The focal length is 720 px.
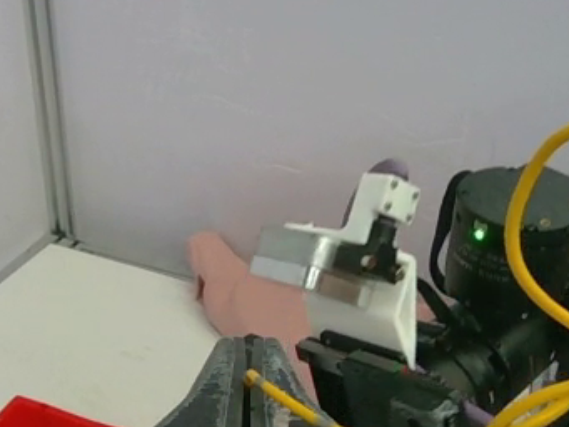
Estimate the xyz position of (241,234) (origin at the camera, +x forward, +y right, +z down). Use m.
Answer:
(1.045, -0.064, 0.031)

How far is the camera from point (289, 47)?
2.929 feet

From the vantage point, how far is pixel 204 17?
911 mm

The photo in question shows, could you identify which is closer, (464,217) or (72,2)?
(464,217)

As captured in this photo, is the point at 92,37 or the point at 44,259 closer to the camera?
the point at 92,37

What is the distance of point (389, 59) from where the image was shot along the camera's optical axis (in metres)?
0.860

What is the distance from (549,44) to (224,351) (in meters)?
0.756

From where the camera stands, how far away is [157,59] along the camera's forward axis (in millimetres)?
961

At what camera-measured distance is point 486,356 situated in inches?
13.17

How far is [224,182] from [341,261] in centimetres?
74.7

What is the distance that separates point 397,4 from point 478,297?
56.8cm

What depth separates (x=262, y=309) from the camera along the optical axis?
2.893 ft

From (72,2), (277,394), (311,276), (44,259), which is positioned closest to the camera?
(277,394)

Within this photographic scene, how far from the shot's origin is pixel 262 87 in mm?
930

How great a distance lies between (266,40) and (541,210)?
2.092ft

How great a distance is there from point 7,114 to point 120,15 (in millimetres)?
206

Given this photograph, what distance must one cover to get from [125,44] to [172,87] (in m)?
0.084

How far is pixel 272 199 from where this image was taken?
1000 millimetres

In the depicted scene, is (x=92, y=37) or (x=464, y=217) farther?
(x=92, y=37)

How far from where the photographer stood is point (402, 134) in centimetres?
89.5

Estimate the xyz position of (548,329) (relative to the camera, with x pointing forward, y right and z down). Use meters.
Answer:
(0.356, 0.129, 0.057)

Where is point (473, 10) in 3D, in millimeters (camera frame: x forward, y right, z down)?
(806, 204, -220)

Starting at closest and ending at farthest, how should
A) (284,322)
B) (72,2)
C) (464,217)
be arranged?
1. (464,217)
2. (284,322)
3. (72,2)
